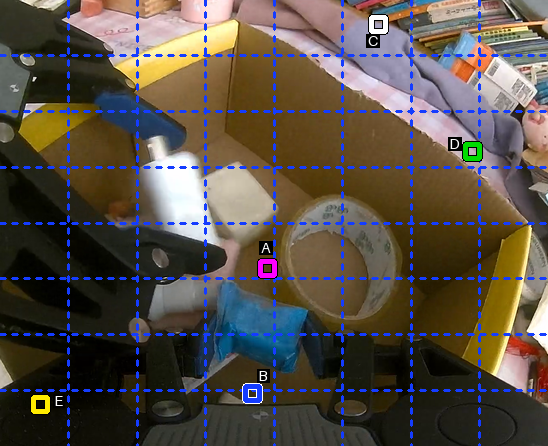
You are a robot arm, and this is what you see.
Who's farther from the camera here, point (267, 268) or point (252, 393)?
Point (267, 268) lies farther out.

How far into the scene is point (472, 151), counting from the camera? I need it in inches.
14.2 in.

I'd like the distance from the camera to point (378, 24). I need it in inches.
14.4 in from the camera.

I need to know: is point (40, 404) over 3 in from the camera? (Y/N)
N

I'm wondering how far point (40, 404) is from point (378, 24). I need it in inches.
The distance is about 19.7 in.

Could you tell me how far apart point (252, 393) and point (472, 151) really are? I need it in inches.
approx 15.8 in

